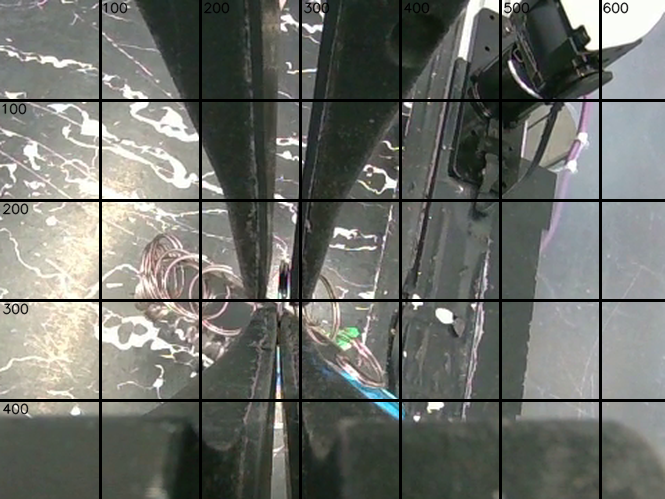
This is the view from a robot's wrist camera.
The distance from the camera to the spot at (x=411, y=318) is 0.47 meters.
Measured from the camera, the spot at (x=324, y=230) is 0.12 meters away.
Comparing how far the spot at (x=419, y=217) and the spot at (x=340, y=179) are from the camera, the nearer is the spot at (x=340, y=179).
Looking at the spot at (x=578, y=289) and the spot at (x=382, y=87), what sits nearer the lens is the spot at (x=382, y=87).
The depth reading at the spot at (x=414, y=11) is 0.08 meters.
